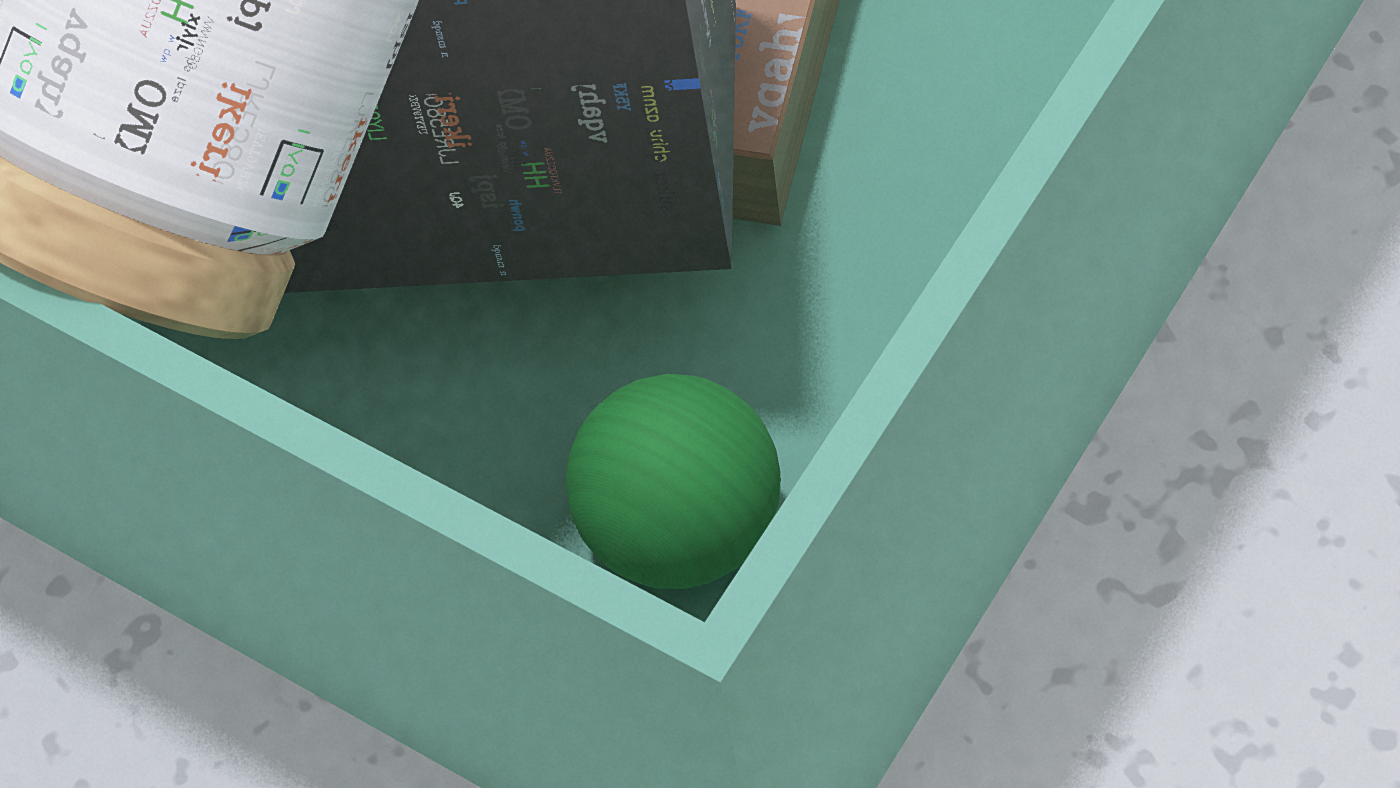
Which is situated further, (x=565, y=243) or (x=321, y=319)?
(x=321, y=319)

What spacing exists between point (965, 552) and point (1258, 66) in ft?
0.37

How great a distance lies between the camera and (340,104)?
51.3 cm

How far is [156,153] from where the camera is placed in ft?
1.64

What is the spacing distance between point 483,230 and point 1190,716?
0.16 meters

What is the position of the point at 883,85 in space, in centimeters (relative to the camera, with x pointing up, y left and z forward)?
(6.3, -3.8, 65.4)

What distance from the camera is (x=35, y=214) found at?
0.50 meters

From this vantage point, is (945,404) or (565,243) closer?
(945,404)

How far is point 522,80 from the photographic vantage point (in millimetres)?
554

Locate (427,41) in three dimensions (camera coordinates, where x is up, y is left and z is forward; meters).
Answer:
(0.060, 0.047, 0.546)

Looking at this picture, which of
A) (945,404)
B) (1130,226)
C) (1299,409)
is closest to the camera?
(945,404)

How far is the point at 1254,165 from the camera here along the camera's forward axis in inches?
24.98

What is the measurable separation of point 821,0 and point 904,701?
15.2 centimetres

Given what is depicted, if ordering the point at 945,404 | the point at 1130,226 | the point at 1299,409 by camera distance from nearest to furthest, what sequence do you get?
the point at 945,404 < the point at 1130,226 < the point at 1299,409

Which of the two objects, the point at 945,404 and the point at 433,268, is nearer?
the point at 945,404

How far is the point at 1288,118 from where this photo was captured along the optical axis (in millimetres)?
643

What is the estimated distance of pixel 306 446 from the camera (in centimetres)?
49.0

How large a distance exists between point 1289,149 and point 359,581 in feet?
0.74

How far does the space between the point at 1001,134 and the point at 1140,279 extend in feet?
0.22

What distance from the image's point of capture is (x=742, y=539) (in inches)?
22.86

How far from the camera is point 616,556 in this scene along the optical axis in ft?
1.91

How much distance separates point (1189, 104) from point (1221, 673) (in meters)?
0.11

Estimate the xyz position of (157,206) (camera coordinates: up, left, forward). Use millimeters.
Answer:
(29, 85, 501)
